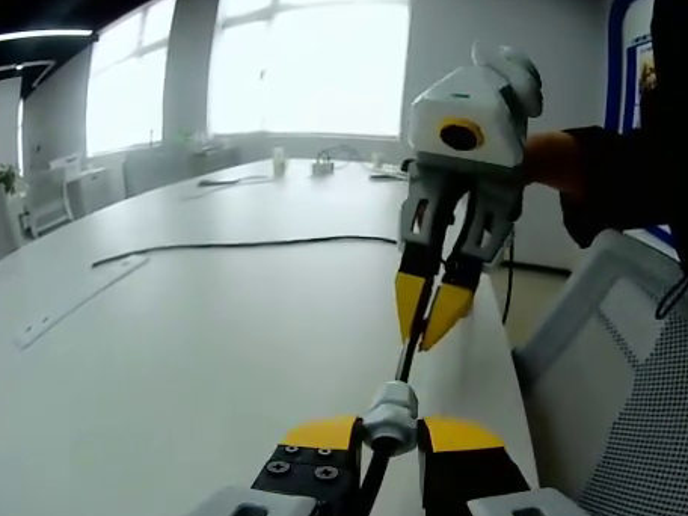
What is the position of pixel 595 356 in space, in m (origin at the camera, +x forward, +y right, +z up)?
(0.200, 0.212, -0.083)

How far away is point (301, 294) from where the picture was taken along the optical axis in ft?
1.359

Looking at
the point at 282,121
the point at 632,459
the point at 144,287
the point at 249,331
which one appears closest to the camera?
the point at 632,459

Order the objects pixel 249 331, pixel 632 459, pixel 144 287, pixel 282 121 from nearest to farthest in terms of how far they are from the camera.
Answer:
pixel 632 459 < pixel 249 331 < pixel 144 287 < pixel 282 121

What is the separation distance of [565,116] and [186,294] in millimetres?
2474

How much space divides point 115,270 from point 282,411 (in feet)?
1.439

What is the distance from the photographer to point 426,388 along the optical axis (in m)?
0.259

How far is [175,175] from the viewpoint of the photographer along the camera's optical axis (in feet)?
8.066

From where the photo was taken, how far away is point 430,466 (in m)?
0.069

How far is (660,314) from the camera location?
0.140 metres

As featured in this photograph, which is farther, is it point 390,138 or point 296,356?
point 390,138

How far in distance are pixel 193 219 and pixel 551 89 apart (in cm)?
234.6

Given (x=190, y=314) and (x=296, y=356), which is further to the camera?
(x=190, y=314)

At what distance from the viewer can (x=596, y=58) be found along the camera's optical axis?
144.3 cm

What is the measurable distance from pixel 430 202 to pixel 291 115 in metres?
2.551

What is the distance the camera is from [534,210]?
6.927 feet

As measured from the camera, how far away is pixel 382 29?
1.990 meters

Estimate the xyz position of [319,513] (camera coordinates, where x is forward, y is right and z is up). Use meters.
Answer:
(0.055, -0.008, -0.057)

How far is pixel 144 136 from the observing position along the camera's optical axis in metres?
2.882

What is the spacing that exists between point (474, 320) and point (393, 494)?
0.246m

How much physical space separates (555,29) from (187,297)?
8.784 feet

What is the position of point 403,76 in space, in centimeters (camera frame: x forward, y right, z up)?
(207.2, 39.7, 136.0)

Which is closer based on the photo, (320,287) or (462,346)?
(462,346)
